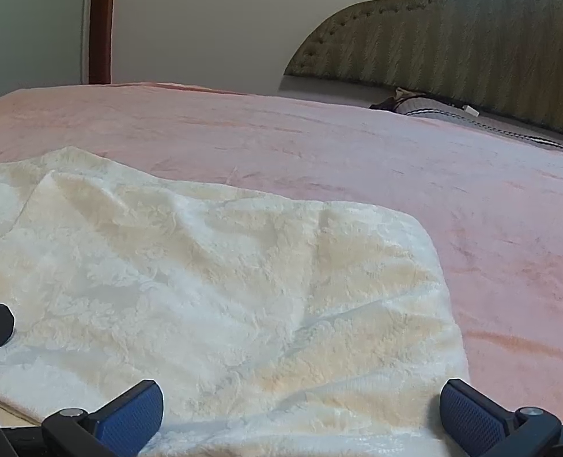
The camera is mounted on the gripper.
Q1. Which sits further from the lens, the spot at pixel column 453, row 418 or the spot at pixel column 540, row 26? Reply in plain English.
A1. the spot at pixel column 540, row 26

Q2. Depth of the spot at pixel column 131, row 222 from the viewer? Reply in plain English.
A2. It's 25.0 centimetres away.

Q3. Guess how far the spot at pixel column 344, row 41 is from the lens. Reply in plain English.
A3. It's about 135.4 centimetres away.

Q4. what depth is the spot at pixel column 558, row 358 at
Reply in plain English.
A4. The spot at pixel column 558, row 358 sits about 18.5 centimetres away.

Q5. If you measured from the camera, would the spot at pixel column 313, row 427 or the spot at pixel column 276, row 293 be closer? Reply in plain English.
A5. The spot at pixel column 313, row 427, it seems.

